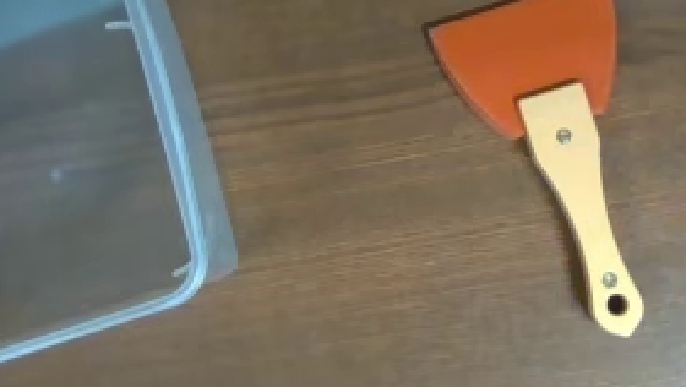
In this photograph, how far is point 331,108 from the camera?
43.3 centimetres

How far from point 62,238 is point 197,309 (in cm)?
8.6

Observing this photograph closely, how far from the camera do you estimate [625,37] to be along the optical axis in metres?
0.41

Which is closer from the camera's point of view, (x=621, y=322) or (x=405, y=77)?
(x=621, y=322)

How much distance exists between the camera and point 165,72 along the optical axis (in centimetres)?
34.9

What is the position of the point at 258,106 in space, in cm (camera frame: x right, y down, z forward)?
(-4.5, -4.8, 43.9)

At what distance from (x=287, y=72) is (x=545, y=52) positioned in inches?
5.47

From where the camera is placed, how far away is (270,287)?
1.411 ft

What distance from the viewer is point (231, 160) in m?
0.44

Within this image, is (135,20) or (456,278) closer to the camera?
(135,20)

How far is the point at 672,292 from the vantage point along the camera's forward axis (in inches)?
15.82

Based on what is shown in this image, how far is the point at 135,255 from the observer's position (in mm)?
441

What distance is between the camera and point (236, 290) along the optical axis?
1.419 ft

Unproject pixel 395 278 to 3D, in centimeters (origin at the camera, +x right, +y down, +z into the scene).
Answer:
(2.9, 4.5, 42.1)

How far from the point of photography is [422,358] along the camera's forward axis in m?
0.42

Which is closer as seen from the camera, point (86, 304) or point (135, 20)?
point (135, 20)

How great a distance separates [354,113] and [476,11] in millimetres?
87

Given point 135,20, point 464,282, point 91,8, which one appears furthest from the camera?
point 91,8

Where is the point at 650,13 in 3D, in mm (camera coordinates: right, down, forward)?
(165, -96, 415)

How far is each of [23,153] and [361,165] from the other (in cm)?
19.0

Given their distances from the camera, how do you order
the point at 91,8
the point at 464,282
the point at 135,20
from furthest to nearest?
the point at 91,8
the point at 464,282
the point at 135,20

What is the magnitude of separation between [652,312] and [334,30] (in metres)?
0.23
